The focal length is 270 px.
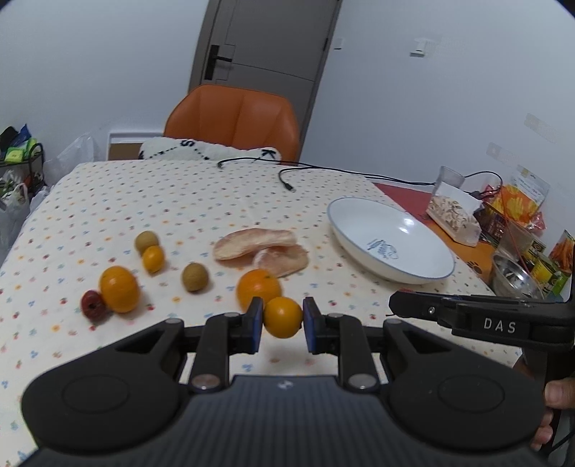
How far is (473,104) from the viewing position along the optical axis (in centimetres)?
75.8

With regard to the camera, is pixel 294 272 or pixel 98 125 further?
pixel 98 125

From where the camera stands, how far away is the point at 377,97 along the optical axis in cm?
123.3

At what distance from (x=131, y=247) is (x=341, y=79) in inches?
66.07

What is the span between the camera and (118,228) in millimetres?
287

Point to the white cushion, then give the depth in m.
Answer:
(201, 149), 0.806 m

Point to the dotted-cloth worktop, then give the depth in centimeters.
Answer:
(180, 201), 37.8 centimeters

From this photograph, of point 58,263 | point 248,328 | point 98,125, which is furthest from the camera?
point 98,125

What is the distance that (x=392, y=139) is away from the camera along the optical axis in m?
1.183

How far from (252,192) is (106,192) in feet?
0.832

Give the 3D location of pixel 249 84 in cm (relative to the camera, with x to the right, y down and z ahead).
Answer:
(-23.9, -102.1, 153.4)

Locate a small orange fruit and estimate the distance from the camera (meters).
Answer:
(283, 316), 0.136 meters

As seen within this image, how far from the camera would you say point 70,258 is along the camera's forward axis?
0.221 m

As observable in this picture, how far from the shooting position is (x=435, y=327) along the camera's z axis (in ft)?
0.886

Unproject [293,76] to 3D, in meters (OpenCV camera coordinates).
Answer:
(0.055, -1.132, 1.606)

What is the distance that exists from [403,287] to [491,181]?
77.1cm

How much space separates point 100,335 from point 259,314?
0.489ft

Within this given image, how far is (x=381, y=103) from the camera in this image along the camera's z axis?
3.977 ft

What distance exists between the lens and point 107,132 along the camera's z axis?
1.329 m
